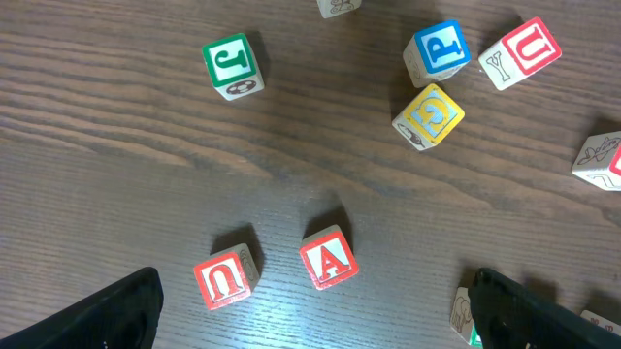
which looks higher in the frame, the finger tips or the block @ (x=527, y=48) The block @ (x=527, y=48).
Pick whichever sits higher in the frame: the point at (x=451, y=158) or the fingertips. The point at (x=451, y=158).
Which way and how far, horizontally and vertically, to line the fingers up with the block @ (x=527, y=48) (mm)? 138 millimetres to the right, 57 millimetres up.
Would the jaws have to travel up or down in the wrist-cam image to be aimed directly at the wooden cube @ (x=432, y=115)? Up.
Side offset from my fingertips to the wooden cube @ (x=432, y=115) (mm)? 76 millimetres to the right.
